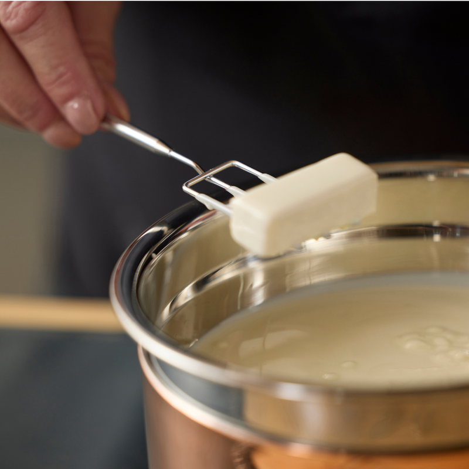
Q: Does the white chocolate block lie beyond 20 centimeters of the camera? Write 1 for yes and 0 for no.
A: 1
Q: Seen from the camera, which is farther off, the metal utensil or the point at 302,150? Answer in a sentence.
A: Between the point at 302,150 and the metal utensil, the one that lies farther from the camera is the point at 302,150.
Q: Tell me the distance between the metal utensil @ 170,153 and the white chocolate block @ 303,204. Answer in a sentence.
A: The distance from the metal utensil @ 170,153 to the white chocolate block @ 303,204 is 6.6 centimeters.
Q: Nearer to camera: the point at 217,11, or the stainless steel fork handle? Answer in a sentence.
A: In the depth comparison of the point at 217,11 and the stainless steel fork handle, the closer one is the stainless steel fork handle.
